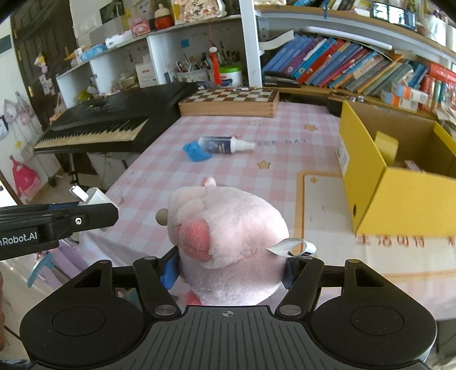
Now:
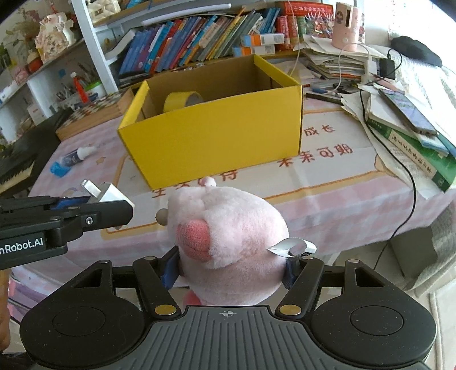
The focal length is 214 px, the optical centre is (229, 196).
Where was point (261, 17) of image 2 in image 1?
[411, 70]
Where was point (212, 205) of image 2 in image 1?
moved
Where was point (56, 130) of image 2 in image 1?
[179, 101]
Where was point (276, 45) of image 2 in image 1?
[419, 104]
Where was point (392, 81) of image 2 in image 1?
out of view
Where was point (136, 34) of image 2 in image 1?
[294, 36]
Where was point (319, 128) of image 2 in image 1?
out of view
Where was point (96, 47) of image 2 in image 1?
[253, 30]
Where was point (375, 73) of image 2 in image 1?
out of view
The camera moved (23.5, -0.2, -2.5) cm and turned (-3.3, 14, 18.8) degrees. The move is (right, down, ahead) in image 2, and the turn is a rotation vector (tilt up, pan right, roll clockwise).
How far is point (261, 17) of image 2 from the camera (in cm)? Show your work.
Same point in image 1: (411, 70)
Lens distortion: too large to triangulate
Estimated depth ≈ 55.4 cm
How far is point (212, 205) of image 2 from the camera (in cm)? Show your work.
Same point in image 1: it moved, so can't triangulate
Estimated depth ≈ 10.4 cm
